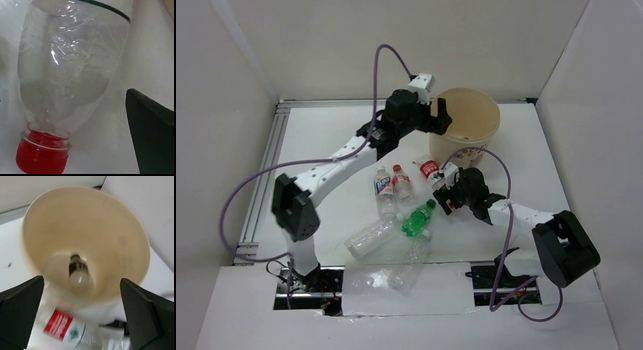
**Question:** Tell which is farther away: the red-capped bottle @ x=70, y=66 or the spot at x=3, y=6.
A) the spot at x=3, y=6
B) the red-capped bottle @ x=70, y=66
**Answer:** A

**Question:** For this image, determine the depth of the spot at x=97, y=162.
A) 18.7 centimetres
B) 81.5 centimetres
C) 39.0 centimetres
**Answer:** A

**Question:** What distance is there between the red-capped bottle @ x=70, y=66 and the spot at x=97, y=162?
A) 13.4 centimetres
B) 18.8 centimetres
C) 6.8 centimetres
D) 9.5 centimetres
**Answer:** D

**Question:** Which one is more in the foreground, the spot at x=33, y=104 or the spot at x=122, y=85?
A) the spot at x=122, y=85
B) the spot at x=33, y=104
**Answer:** B

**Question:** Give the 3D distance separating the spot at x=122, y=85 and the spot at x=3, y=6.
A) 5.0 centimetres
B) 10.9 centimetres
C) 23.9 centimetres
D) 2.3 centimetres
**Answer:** B

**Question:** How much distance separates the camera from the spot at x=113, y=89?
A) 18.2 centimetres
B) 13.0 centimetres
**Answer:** A

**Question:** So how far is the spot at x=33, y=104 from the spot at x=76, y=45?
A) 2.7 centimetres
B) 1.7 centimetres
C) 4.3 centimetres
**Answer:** C

